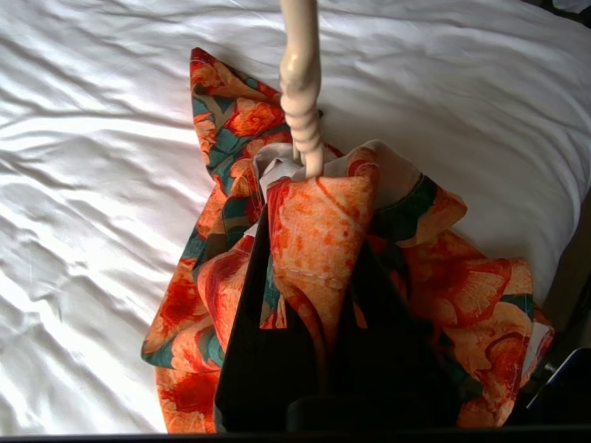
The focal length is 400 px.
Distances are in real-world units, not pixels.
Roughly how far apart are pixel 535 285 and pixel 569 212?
10.1cm

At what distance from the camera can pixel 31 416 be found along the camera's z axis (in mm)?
335

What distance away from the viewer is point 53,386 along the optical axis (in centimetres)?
34.6

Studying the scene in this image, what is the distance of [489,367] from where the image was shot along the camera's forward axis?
0.387 m

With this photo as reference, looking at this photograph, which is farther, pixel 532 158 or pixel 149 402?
pixel 532 158

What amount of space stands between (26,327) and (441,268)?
40.8 centimetres

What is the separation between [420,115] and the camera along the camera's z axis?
0.481 m

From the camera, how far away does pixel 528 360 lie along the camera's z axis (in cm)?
40.7

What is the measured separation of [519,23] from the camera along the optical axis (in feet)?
1.738

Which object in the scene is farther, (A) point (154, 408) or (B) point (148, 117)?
(B) point (148, 117)

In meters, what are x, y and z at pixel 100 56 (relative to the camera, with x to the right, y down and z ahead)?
(-0.244, -0.206, 0.486)

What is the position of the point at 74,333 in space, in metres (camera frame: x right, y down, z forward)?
(-0.211, 0.107, 0.366)

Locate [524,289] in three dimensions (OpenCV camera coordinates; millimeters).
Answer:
(211, 63, 383)

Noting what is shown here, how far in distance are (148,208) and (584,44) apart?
0.572m

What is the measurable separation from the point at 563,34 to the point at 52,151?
641mm

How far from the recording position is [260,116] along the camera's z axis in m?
0.413

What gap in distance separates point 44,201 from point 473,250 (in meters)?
0.453

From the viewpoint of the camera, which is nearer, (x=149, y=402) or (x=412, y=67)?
(x=149, y=402)

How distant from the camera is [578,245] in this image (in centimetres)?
49.2

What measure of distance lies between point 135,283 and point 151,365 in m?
0.080

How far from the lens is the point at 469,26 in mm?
529
